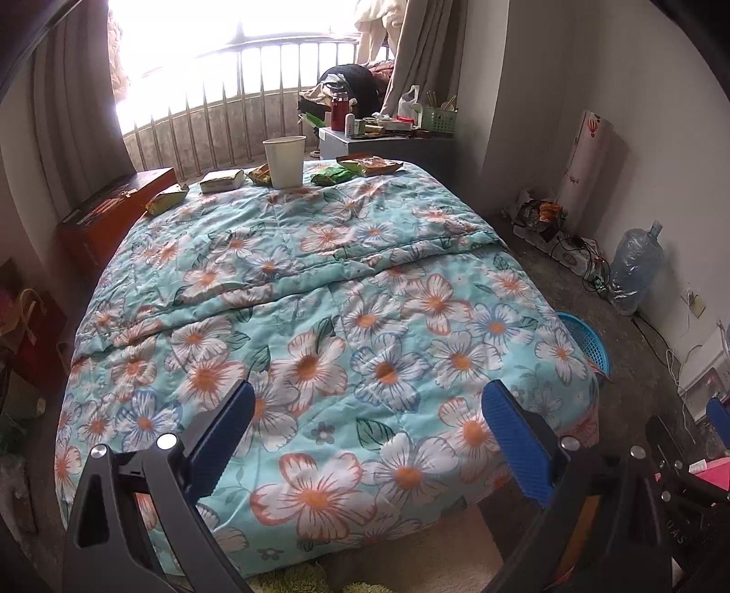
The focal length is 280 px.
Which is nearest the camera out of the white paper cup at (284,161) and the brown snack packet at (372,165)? The white paper cup.
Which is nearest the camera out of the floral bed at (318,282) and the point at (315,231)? The floral bed at (318,282).
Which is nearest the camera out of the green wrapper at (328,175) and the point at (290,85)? The green wrapper at (328,175).
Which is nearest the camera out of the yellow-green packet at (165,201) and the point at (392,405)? The point at (392,405).
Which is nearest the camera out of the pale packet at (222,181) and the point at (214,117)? The pale packet at (222,181).
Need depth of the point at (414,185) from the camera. 43.6 centimeters.
